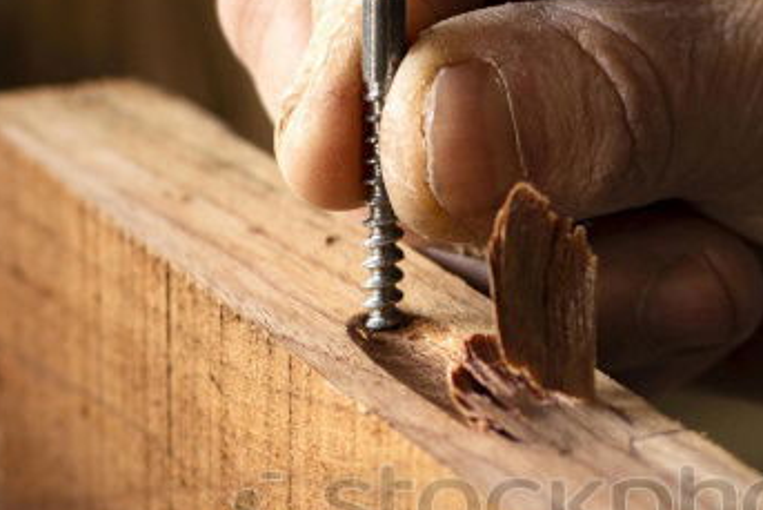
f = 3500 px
Input: Answer this for the image: the wood splinter seen at (532, 315) closer to the camera than point (270, 25)? (Y/N)
Output: Y
Input: How far does point (690, 47) lie from the point of view of this shot?
Output: Its depth is about 38.1 centimetres.
Input: What distance is point (570, 377) from the camera at?
Output: 33.6 centimetres.
Input: What depth would a depth sensor at the camera report for the screw?
Output: The camera is 34.7 centimetres from the screw.
Input: How far from the camera would you say point (70, 163) is?
Output: The camera is 38.5 centimetres from point (70, 163).
Input: how far the screw seen at (383, 47) from the wood splinter seen at (532, 315)
Output: I get 3.3 centimetres.
Input: Not the pixel distance, the real one: how far is point (70, 163) from point (270, 25)?
Output: The distance is about 3.3 centimetres.
Input: Please estimate how far point (570, 377) lies from point (690, 47).
Output: Around 6.0 centimetres.
